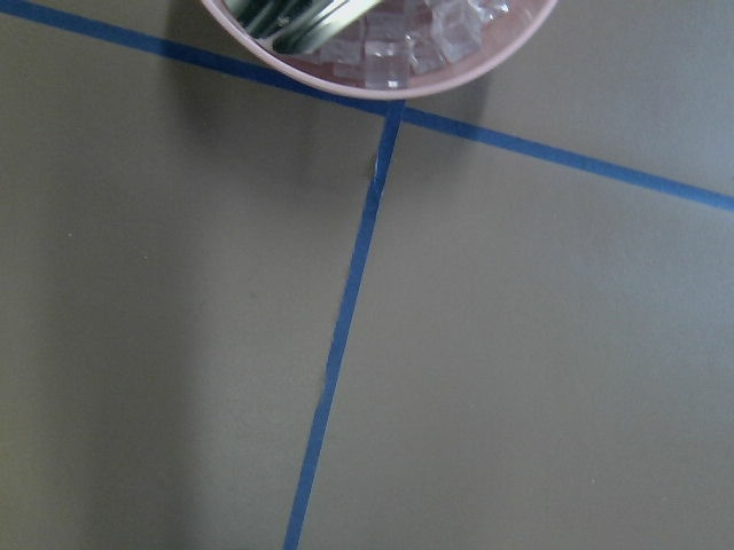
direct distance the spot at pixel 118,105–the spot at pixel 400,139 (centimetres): 17.4
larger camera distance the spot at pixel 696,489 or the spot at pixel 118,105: spot at pixel 696,489
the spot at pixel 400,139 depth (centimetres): 34.7
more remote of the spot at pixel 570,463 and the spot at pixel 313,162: spot at pixel 570,463
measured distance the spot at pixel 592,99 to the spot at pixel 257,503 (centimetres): 36.0
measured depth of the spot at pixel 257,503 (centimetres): 36.4
